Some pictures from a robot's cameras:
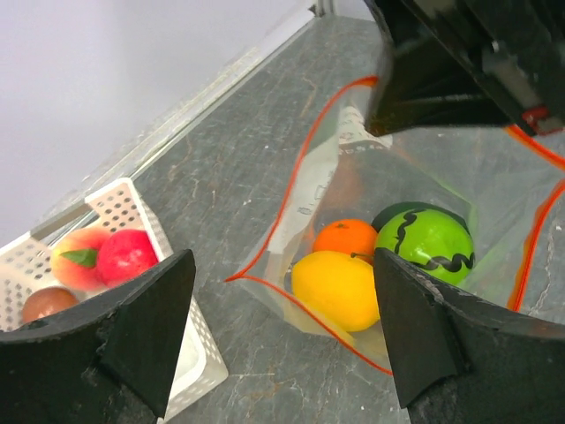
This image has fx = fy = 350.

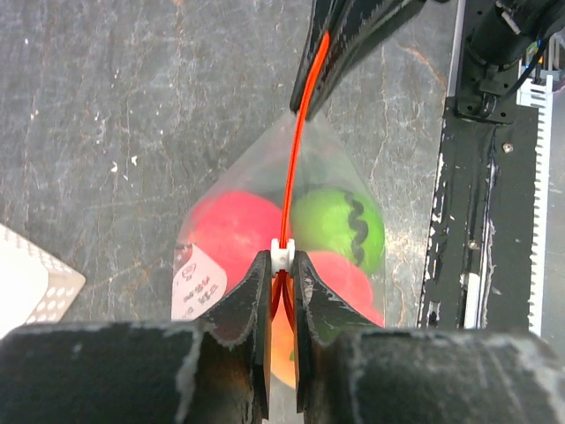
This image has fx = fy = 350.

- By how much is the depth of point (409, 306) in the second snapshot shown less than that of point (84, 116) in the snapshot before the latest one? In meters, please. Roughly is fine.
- 0.17 metres
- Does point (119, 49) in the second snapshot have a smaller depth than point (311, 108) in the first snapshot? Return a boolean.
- true
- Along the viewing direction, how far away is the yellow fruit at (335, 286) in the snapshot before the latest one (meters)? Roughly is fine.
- 0.27 metres
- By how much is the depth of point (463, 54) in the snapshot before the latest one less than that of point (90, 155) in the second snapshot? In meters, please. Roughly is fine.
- 0.30 metres
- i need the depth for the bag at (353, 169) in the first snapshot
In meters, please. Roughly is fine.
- 0.48 metres
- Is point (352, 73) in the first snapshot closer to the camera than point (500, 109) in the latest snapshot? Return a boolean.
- false
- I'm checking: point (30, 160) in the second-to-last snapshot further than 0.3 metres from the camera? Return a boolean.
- true
